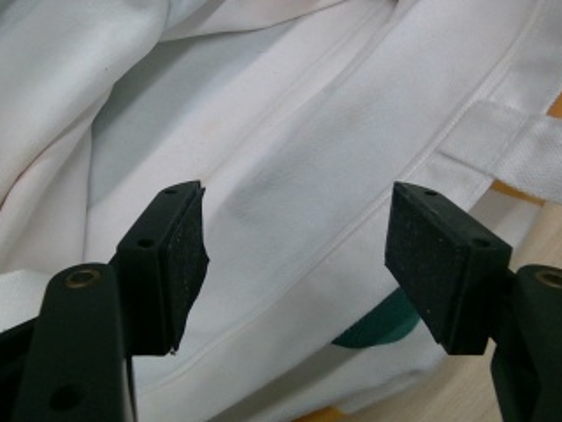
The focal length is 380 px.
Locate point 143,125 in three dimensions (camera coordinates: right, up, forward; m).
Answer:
(-0.074, 0.046, 0.204)

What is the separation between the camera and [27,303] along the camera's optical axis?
138 millimetres

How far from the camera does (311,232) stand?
149mm

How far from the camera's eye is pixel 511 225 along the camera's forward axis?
0.143 metres

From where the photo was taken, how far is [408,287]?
0.315ft

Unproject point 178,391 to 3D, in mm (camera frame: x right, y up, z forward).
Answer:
(-37, -65, 136)

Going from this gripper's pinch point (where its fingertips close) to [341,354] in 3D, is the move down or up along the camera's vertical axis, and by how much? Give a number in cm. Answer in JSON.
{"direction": "down", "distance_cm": 4.8}

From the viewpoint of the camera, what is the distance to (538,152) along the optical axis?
0.116 meters

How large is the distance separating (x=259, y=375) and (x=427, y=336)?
0.059 m

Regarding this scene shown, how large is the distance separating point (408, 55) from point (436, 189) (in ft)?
0.198

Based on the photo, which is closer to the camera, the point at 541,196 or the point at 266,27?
the point at 541,196

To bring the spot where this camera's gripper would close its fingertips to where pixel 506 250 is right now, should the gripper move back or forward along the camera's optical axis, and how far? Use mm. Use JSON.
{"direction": "back", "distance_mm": 39}

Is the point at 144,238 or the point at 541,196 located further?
the point at 541,196

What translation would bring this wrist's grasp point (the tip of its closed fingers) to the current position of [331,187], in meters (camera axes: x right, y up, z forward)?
(0.013, 0.011, 0.041)

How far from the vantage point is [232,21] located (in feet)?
0.682

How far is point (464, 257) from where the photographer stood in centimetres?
7.4

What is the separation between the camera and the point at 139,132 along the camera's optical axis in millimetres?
202

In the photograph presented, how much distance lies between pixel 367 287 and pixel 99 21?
0.166 meters

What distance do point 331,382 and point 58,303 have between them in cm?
9.4

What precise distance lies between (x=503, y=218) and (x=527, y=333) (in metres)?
0.095

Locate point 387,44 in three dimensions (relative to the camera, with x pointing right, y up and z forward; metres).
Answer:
(0.043, 0.068, 0.156)

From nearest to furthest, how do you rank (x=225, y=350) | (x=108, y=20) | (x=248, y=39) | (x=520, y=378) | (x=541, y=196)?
(x=520, y=378) → (x=541, y=196) → (x=225, y=350) → (x=108, y=20) → (x=248, y=39)

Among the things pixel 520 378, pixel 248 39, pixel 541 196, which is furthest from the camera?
pixel 248 39

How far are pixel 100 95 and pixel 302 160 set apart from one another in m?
0.107

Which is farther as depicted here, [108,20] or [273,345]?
[108,20]

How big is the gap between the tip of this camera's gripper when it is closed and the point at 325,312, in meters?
0.036

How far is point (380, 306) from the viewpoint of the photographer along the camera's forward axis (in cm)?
13.2
